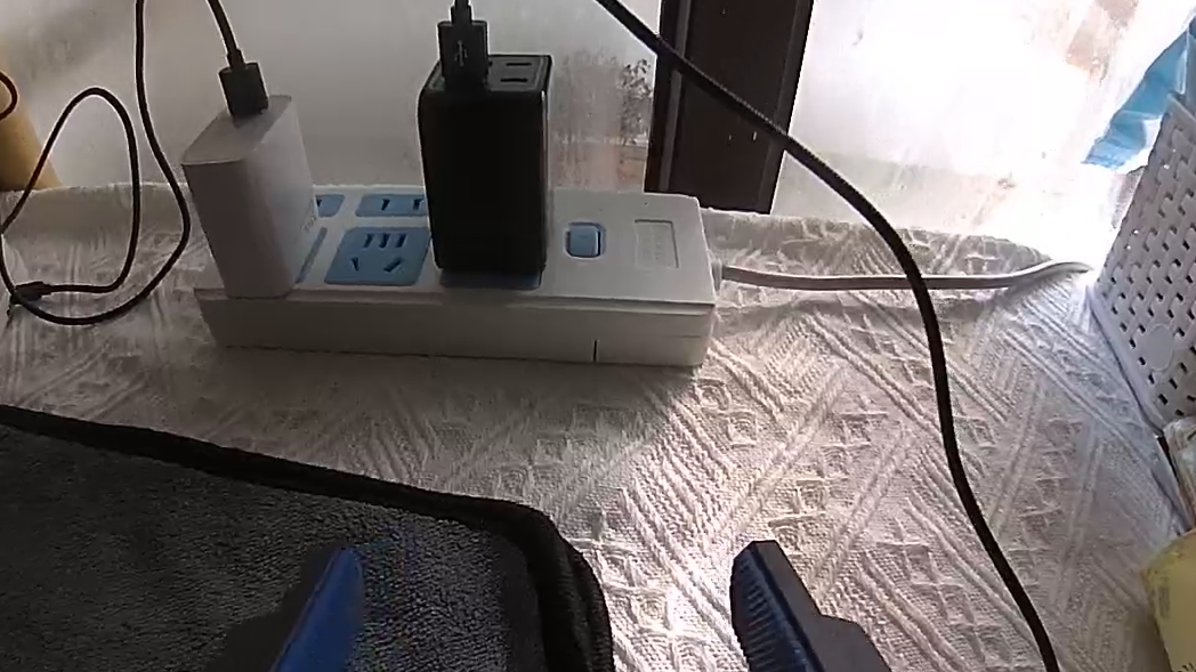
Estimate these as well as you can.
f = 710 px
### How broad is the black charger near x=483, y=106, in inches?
Just about 1.5 inches.

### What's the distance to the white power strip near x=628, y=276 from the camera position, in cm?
Somewhere near 23.6 centimeters.

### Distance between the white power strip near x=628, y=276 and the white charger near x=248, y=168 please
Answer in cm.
Around 12.9 centimeters.

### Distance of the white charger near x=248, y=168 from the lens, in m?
The camera is 0.195 meters from the white charger near x=248, y=168.

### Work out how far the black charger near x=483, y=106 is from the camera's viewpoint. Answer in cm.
Looks like 19.1 centimeters.

